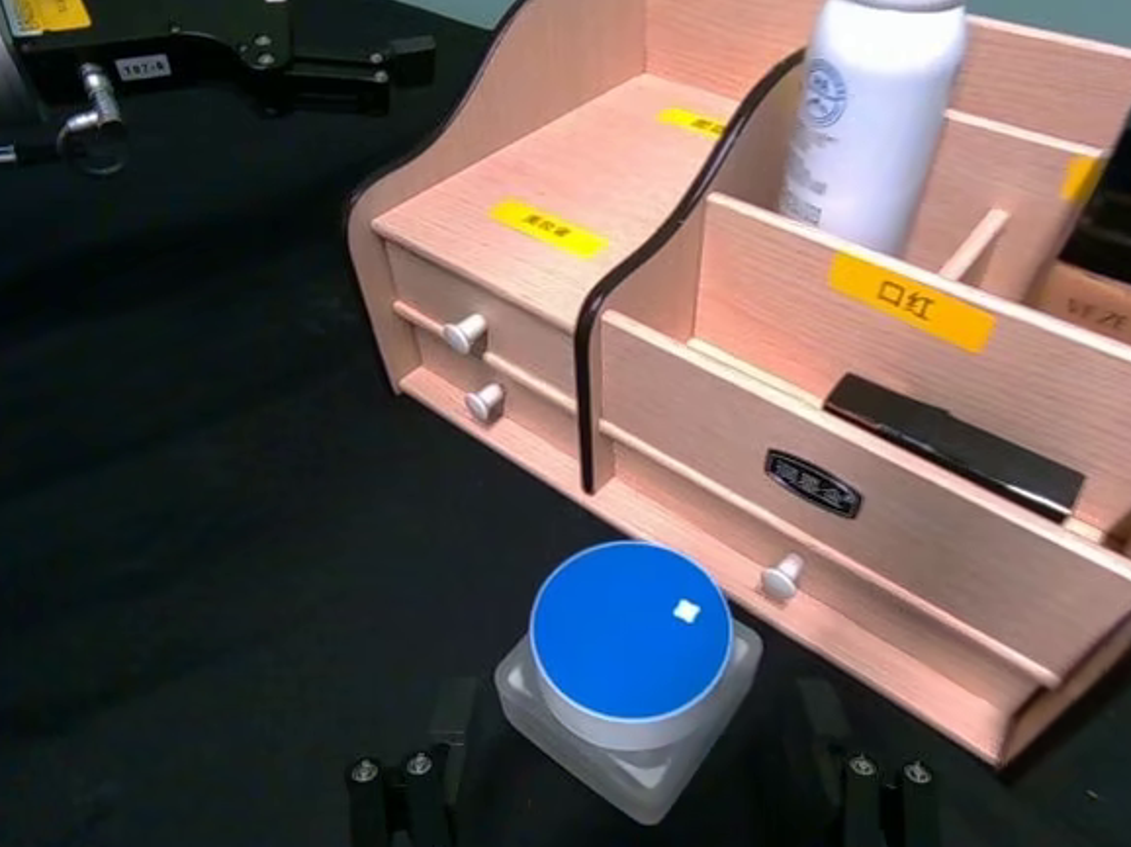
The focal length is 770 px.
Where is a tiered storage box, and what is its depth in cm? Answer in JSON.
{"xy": [625, 180], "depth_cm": 30.4}
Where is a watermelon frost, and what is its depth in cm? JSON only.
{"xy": [629, 669], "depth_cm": 19.7}
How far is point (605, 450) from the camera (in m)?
0.283
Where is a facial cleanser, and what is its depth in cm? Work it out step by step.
Position in the image: (877, 102)
Opposite edges: (802, 84), (941, 124)
Size in the image = sqrt((941 - 802)^2 + (124 - 84)^2) = 145 px
Physical size ≈ 4.2 cm
Depth = focal length * physical size / size in the image = 770 * 4.2 / 145 = 22.3 cm
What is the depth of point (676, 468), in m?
0.257
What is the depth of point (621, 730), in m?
0.192
